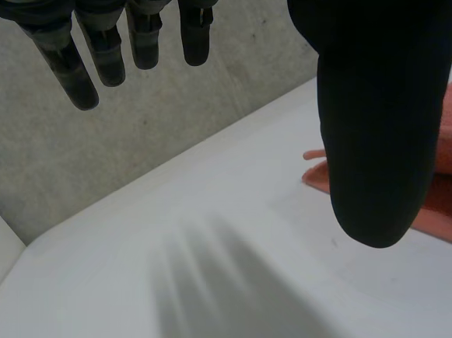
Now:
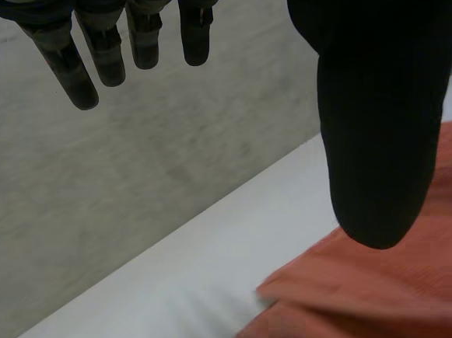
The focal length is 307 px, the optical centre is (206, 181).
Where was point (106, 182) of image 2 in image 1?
[168, 73]
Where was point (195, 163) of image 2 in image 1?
[254, 60]
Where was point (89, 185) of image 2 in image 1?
[152, 74]
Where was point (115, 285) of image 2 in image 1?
[176, 166]
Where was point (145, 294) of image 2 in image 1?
[208, 167]
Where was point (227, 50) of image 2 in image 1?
out of view
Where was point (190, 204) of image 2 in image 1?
[245, 102]
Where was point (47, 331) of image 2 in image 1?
[119, 198]
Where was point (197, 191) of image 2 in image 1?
[253, 89]
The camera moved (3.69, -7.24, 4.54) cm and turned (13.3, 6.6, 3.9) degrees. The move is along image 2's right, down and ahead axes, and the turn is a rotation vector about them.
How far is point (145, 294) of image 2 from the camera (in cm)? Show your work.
In image 1: (208, 167)
Lens distortion: small
Corrected for the turn = (208, 167) rotated by (-13.3, -6.6, -3.9) degrees = (174, 240)
Shift in y = 240 - 294 = -54 px
Pixels from centre = 240 - 181 = 59 px
Depth = (focal length × move down - pixels from centre × move ahead) / shift = (307 × (-7.24) - 59 × 4.54) / (-54) = (-2222.68 - 267.86) / (-54) = -2490.54 / (-54) = 46.1 cm
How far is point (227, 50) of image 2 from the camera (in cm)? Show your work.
In image 1: out of view, so can't triangulate
Estimated depth ≈ 73.1 cm
